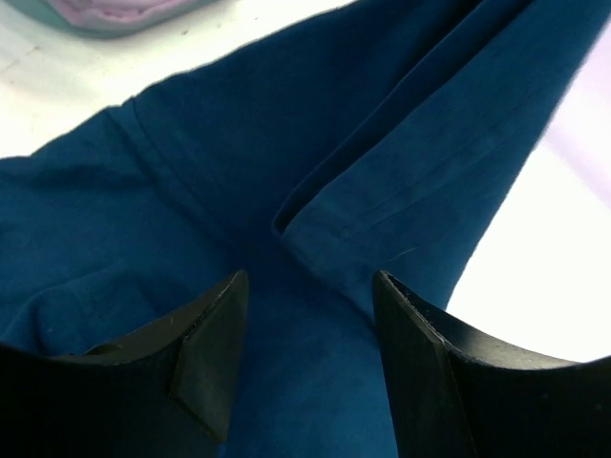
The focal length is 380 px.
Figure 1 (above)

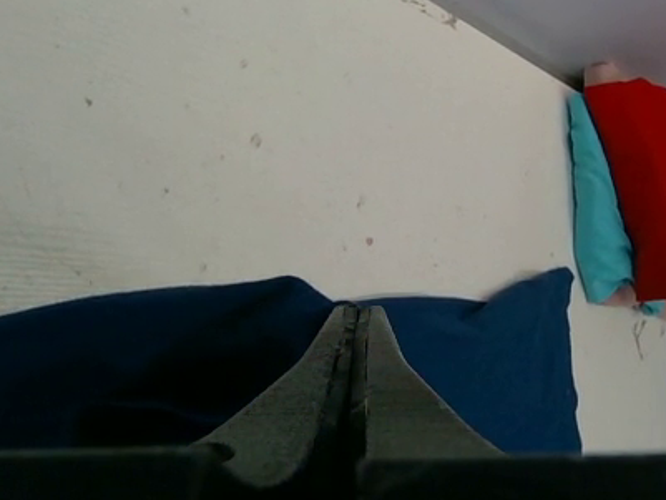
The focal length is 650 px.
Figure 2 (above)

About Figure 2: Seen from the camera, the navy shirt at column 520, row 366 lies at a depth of 54.4 centimeters.
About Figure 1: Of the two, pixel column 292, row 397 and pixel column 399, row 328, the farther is pixel column 292, row 397.
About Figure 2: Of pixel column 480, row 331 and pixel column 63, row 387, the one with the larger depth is pixel column 480, row 331.
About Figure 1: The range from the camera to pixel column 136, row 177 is 19.9 centimeters.
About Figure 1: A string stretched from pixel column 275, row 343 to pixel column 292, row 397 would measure 2.9 centimeters.
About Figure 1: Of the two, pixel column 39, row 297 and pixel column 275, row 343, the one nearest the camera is pixel column 39, row 297.
